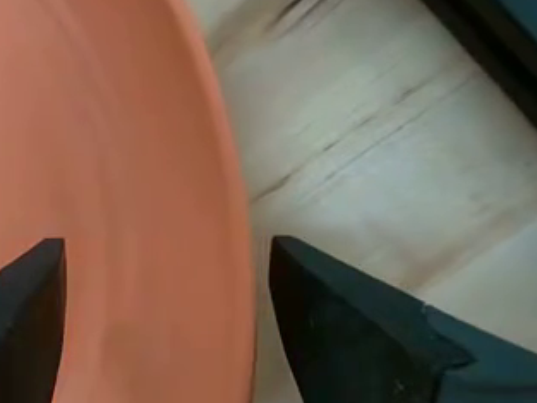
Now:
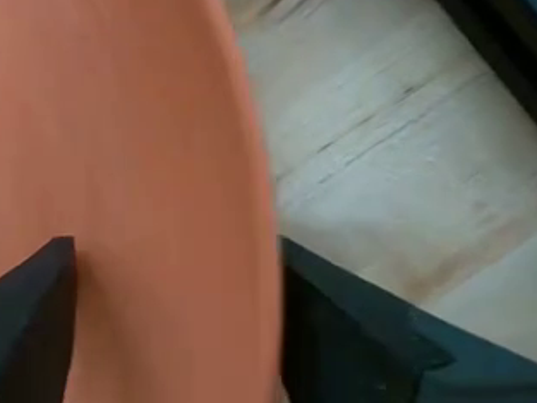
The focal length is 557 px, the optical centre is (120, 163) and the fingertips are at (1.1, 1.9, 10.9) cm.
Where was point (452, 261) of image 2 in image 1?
[452, 248]
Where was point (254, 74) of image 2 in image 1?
[258, 84]
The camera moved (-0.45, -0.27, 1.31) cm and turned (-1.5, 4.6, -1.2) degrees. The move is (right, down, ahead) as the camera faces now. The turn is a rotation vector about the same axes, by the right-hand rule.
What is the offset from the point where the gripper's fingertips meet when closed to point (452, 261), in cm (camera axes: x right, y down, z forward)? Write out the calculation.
Match in image 1: (452, 248)
Lens distortion: small
Corrected for the turn = (452, 248) rotated by (1.5, -4.6, 1.2) degrees = (391, 236)
Shift in x = 391 − 452 = -61 px
Pixels from centre = 391 − 120 = 271 px
Depth = (focal length × move right − pixels from centre × move ahead) ÷ shift = (557 × (-0.45) − 271 × 1.31) ÷ (-61) = (-250.65 − 355.01) ÷ (-61) = -605.66 ÷ (-61) = 9.9 cm
Right of the camera = (x − centre x) × depth ÷ focal length = (452 − 120) × 9.9 ÷ 557 = 5.9 cm
Down from the camera = (y − centre y) × depth ÷ focal length = (261 − 163) × 9.9 ÷ 557 = 1.7 cm
Offset = (right, down, depth) − fingertips = (5.9, 1.7, 9.9) − (1.1, 1.9, 10.9) = (4.8, -0.2, -1.0) cm
Between the fingers? maybe
